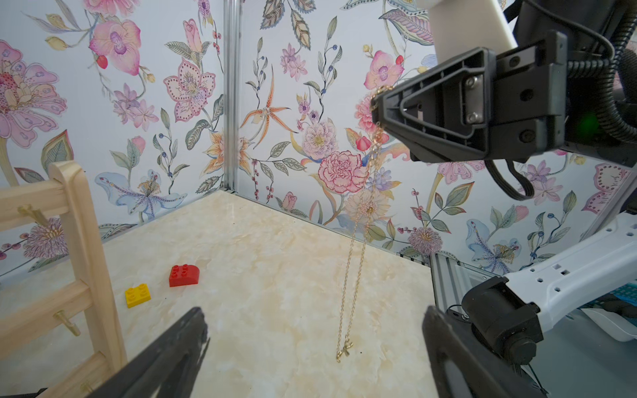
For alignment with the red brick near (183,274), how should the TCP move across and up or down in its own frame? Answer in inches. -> left: 9.8 inches; down: 9.1 inches
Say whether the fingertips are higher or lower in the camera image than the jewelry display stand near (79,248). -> lower
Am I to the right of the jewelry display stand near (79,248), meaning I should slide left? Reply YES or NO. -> YES
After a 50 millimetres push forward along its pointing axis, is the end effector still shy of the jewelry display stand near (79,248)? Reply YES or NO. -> YES
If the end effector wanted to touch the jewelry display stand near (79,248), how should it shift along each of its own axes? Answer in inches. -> left: 7.4 inches; down: 1.1 inches; forward: 3.0 inches
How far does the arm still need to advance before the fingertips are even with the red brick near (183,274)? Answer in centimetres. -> 25.1 centimetres
